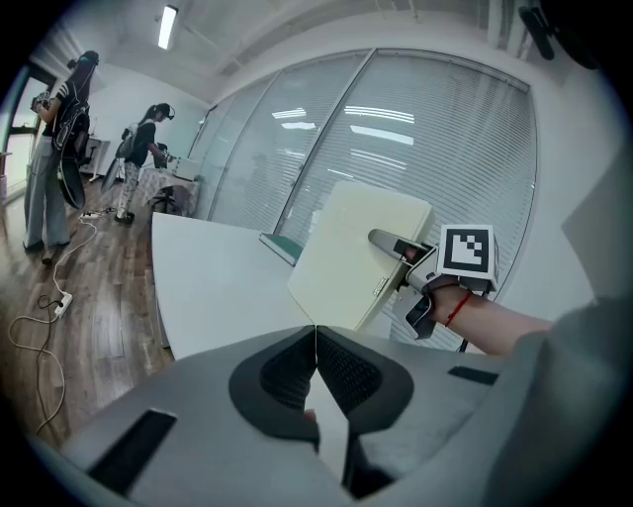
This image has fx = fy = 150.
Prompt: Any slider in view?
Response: no

Prompt: Where in the image do you see any box, and how far from the camera (in centimeters)?
Response: (351, 256), 28.7 centimetres

